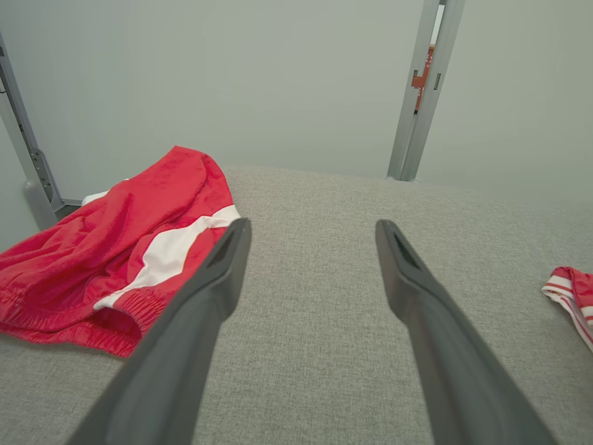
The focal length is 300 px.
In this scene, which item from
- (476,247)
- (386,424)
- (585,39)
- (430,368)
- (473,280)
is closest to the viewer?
(430,368)

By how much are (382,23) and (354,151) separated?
0.932 feet

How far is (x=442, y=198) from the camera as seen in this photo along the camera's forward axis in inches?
16.53

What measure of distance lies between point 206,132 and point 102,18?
1.072 ft

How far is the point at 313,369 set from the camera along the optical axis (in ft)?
0.674

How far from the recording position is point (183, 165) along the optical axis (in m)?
0.360

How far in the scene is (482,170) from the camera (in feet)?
2.472

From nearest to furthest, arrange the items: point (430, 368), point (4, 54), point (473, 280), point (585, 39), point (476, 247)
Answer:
point (430, 368), point (473, 280), point (476, 247), point (585, 39), point (4, 54)

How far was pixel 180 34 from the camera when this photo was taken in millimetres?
654

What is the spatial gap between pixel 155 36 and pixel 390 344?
775 millimetres

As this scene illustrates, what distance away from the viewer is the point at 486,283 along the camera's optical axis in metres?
0.271

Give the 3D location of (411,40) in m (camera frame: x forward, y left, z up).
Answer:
(0.619, -0.247, 0.390)

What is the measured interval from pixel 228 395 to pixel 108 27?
2.678 feet

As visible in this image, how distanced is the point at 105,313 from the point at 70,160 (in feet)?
2.765

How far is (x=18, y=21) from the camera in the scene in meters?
0.660

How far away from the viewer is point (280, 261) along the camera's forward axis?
28.6 centimetres

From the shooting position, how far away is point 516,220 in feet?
1.218

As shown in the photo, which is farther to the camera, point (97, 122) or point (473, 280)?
point (97, 122)

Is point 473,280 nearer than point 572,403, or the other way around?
point 572,403

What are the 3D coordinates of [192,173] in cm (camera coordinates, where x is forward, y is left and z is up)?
(35.6, 12.3, 5.9)

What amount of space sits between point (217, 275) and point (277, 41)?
2.293 ft

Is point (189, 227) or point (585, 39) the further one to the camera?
point (585, 39)

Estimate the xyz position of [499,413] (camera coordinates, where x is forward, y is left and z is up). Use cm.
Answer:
(5.0, -3.4, -3.2)
